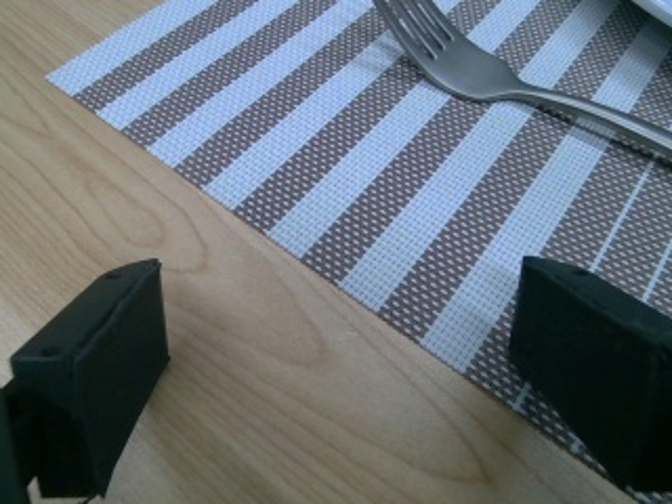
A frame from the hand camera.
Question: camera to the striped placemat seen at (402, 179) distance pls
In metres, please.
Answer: 0.128 metres

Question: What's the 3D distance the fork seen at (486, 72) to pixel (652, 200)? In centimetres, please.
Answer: 6.0 centimetres

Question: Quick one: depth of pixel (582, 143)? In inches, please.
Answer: 5.4 inches

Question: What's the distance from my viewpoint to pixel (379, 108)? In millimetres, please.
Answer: 140 millimetres

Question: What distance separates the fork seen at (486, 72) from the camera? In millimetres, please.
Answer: 147 millimetres

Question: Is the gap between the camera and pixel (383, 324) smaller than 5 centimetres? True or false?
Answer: False

